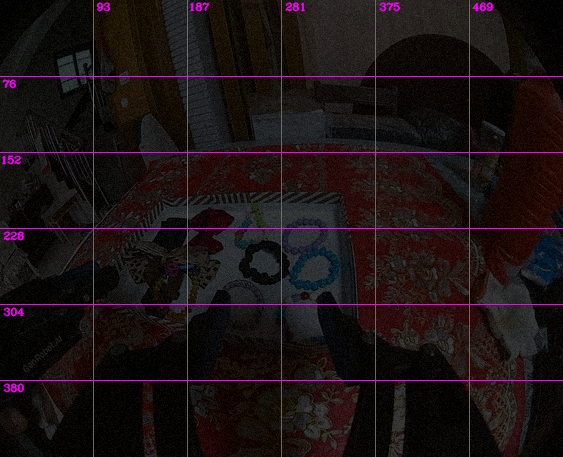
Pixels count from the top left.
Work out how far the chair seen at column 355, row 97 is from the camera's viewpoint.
~748 mm

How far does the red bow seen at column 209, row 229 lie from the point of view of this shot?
~322 mm

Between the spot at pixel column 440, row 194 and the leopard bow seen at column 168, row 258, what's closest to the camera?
The leopard bow seen at column 168, row 258

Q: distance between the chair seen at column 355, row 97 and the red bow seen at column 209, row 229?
~886 mm

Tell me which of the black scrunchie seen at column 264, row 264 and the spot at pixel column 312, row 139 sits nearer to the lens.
The black scrunchie seen at column 264, row 264

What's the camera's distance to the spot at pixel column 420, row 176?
~396 mm

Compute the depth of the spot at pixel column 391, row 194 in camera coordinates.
~359 mm

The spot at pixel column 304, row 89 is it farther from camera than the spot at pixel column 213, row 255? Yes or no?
Yes

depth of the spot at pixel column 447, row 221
~287 mm

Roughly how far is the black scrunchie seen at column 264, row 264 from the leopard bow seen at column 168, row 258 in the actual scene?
~129 mm

